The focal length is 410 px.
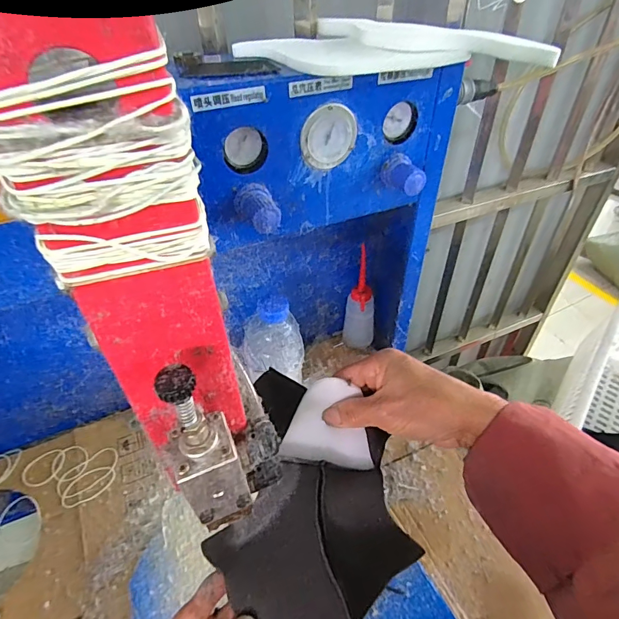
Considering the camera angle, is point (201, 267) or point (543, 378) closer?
point (201, 267)

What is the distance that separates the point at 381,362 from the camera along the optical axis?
340mm

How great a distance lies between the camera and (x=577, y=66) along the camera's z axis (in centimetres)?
67.3

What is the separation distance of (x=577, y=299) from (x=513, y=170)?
1.25m

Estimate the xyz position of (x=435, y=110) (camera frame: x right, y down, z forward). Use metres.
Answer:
(0.130, -0.204, 0.422)

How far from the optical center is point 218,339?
21.7 centimetres

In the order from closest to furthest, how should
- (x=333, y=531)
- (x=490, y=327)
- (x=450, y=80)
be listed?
(x=333, y=531)
(x=450, y=80)
(x=490, y=327)

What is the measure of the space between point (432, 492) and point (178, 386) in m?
0.45

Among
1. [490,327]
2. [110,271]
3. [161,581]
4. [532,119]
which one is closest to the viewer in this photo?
[110,271]

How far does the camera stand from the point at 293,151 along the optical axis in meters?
0.38

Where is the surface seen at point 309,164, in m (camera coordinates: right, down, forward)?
(0.000, -0.139, 0.394)

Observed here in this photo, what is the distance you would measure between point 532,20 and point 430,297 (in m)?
0.48

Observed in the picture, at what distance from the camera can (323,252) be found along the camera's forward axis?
2.022 feet

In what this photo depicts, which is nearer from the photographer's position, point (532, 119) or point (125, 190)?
point (125, 190)

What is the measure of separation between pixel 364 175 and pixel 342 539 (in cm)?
33.8

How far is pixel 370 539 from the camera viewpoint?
320 millimetres

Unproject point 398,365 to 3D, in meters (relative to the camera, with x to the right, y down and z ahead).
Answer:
(0.070, 0.045, 0.326)

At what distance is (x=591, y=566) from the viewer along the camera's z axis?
25.3cm

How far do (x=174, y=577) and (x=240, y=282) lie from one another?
36.4cm

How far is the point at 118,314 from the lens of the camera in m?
0.18

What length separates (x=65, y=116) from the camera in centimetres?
13.1

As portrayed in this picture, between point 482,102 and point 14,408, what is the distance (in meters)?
0.79

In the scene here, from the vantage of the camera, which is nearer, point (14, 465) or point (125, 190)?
point (125, 190)
